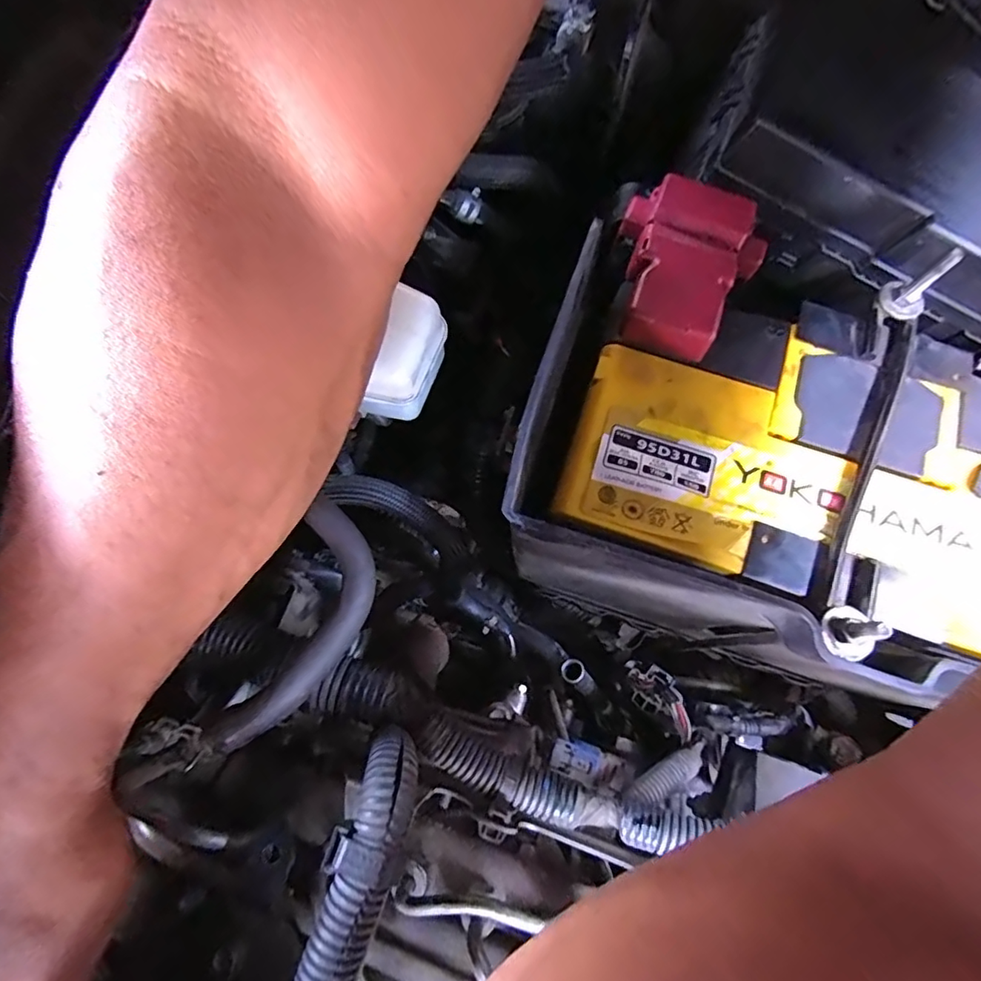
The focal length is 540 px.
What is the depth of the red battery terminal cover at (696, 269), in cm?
30.2
